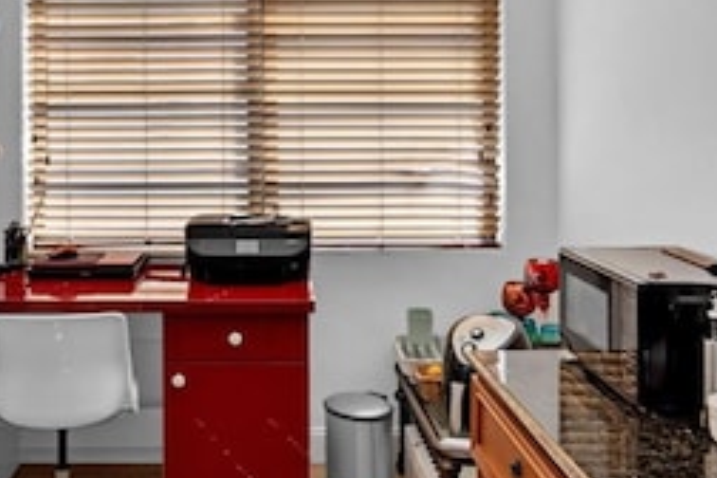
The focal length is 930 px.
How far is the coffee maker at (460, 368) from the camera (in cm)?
287.7
